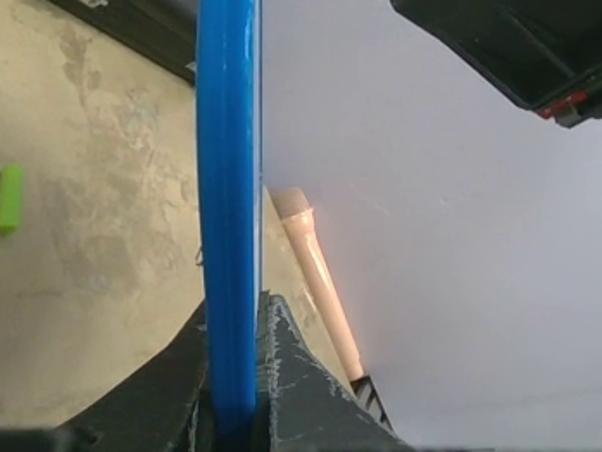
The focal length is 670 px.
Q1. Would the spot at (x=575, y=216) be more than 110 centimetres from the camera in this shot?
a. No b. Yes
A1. a.

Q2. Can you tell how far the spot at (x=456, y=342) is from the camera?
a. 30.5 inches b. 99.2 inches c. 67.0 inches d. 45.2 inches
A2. a.

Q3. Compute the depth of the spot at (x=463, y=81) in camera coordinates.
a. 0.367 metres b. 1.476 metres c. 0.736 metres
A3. c.

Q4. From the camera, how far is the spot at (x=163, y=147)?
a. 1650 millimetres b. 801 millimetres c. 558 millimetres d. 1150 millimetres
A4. c.

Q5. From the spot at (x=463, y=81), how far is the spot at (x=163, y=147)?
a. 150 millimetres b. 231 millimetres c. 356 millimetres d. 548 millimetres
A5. c.

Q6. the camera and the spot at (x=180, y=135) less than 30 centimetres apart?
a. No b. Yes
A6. a.

